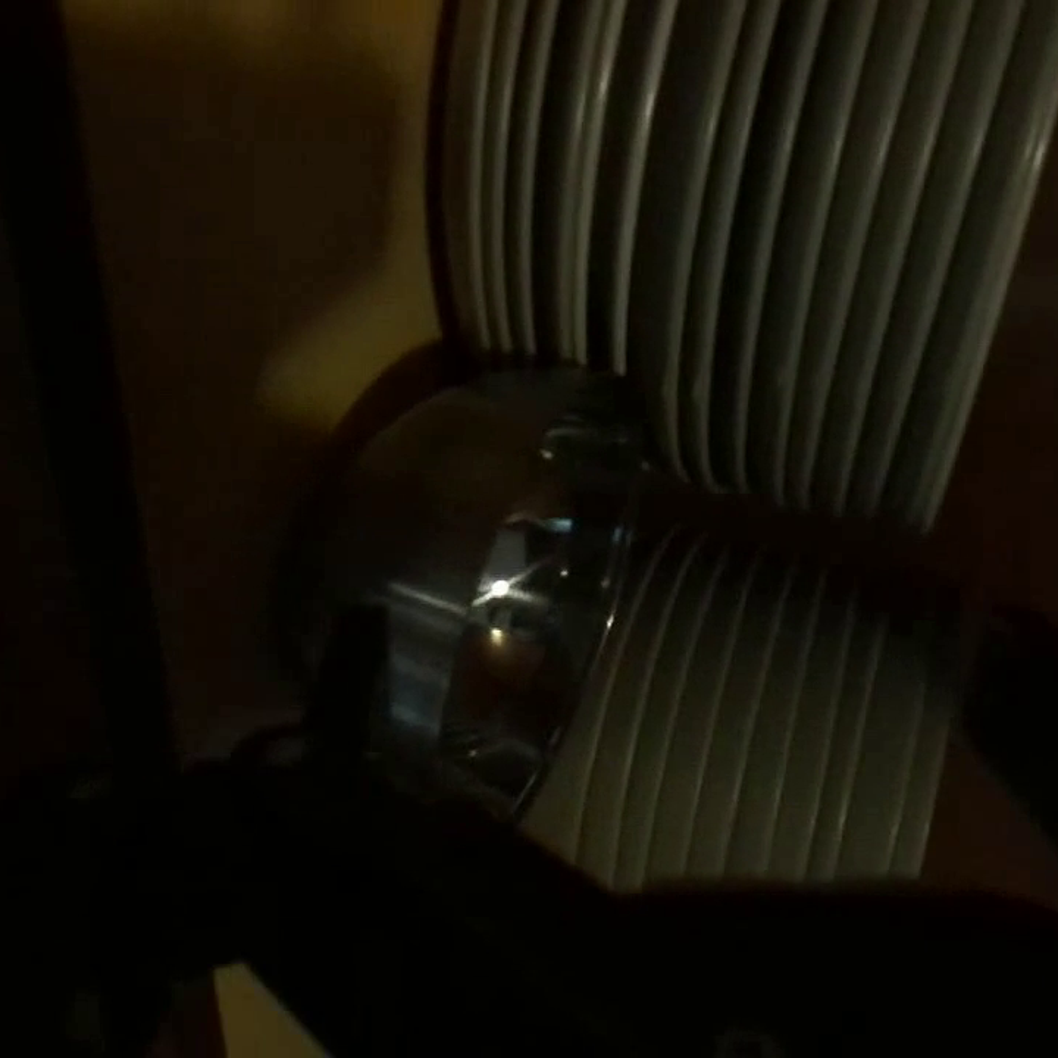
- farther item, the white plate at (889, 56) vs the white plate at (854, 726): The white plate at (854, 726).
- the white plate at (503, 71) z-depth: 24.1 cm.
